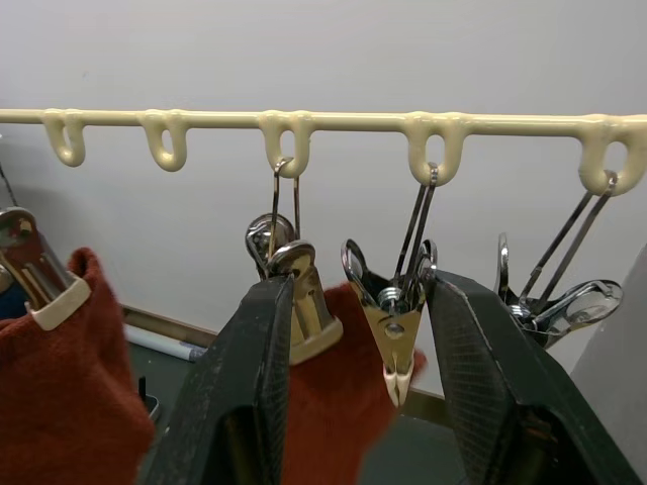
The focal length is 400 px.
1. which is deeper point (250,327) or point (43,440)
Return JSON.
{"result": "point (43,440)"}
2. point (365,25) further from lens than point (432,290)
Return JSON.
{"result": true}
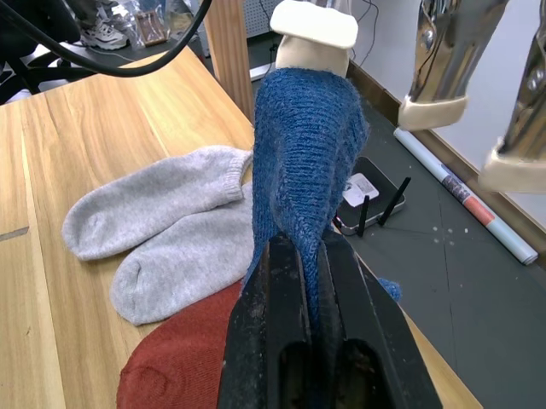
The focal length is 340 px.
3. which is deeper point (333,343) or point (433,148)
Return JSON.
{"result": "point (433,148)"}
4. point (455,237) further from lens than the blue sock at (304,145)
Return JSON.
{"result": true}
